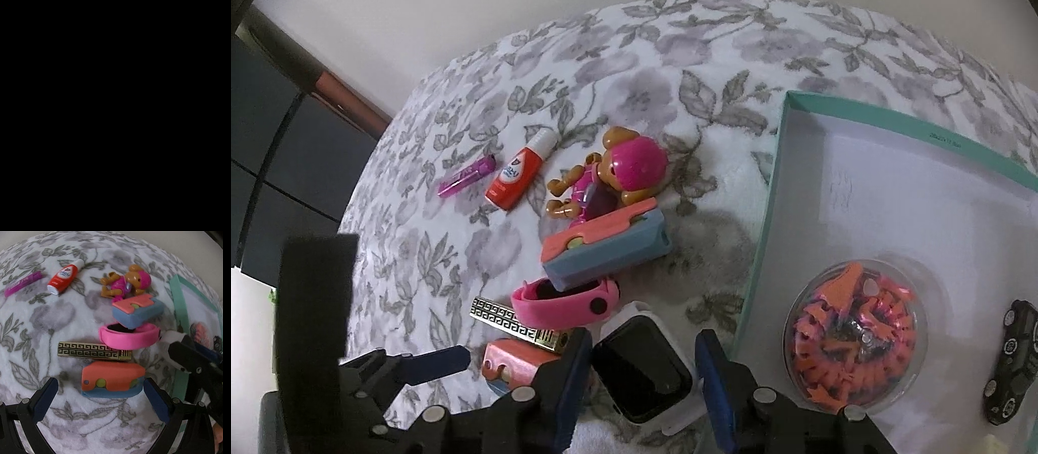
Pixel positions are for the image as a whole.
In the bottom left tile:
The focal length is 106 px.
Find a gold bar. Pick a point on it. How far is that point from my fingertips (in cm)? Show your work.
Where the fingertips would meet: at (100, 376), depth ≈ 13.1 cm
Gold bar: at (90, 350), depth ≈ 10.9 cm
Forward = object depth - fingertip depth = 10.9 - 13.1 = -2.2 cm
Right of the fingertips ≈ -1.0 cm
Down from the fingertips ≈ -3.3 cm
Total distance = √(forward² + right² + down²) = √((-2.2)² + (-1.0)² + (-3.3)²) = 4.1 cm
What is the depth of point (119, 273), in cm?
14.5
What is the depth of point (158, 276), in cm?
15.4
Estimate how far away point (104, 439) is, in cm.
11.6
